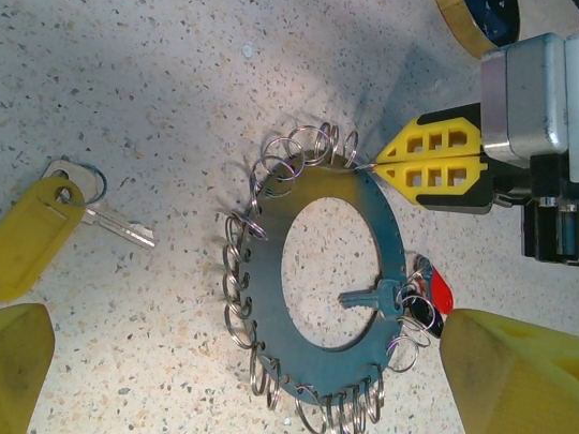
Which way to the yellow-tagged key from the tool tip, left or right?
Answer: left
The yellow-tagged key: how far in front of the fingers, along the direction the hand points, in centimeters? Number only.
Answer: 5.0
